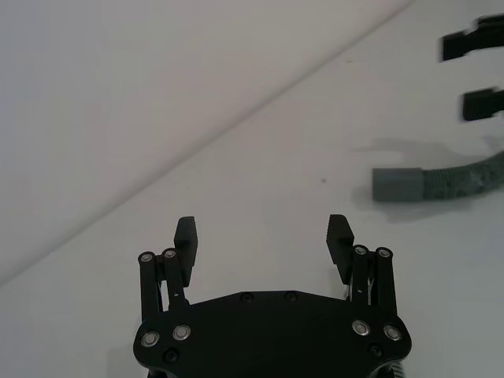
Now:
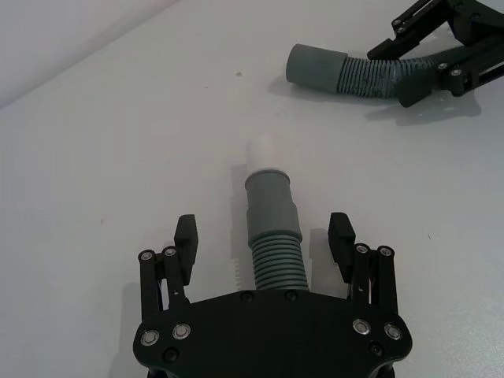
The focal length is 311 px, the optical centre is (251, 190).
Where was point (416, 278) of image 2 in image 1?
out of view
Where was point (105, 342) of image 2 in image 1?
out of view
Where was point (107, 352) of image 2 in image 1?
out of view
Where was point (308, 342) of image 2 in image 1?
on the gripper
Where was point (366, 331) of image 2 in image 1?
on the gripper
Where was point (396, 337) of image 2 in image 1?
on the gripper
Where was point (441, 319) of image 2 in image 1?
out of view
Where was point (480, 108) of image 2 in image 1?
out of view
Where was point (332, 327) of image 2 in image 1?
on the gripper
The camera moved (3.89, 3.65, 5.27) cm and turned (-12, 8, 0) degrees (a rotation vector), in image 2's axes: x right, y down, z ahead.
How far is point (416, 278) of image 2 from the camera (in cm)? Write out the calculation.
Same point in image 1: out of view, so can't triangulate
Depth by eye: about 16.2 cm
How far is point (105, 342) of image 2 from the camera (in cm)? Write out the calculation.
Same point in image 1: out of view, so can't triangulate
Depth by eye: about 17.9 cm
